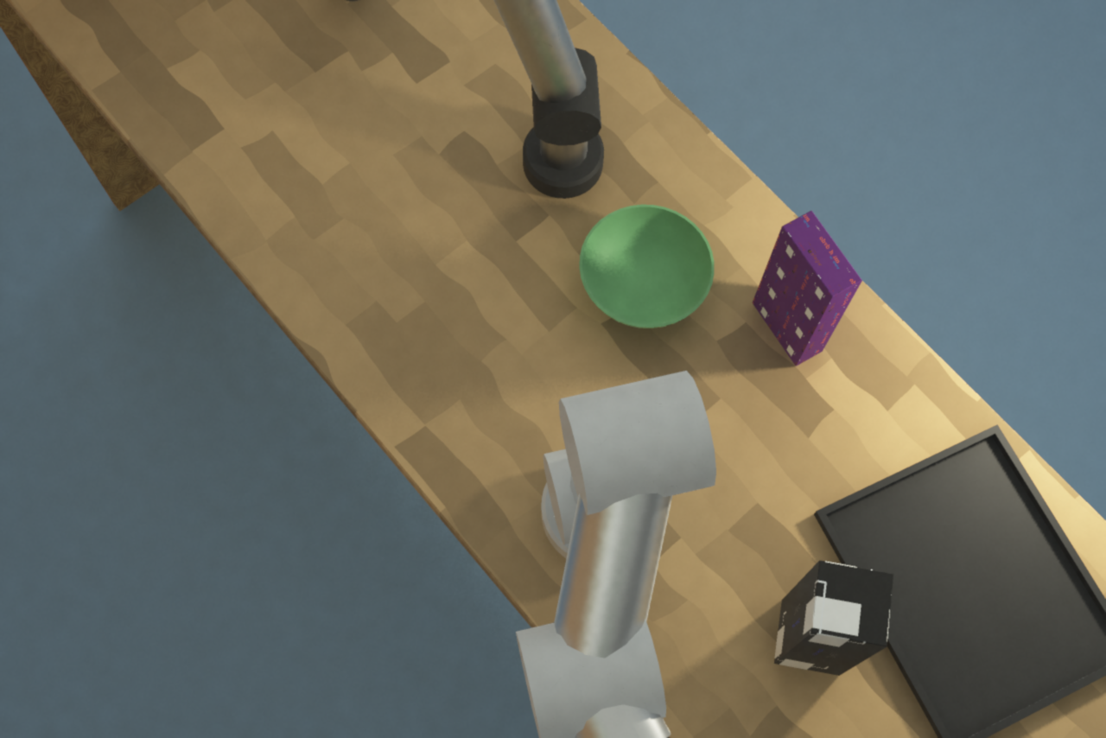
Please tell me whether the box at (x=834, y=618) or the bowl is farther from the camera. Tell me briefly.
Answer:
The bowl is further away.
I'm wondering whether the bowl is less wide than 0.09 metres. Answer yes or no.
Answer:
no
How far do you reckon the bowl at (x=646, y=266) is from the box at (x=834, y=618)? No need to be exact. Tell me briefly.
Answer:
The distance is about 0.5 metres.
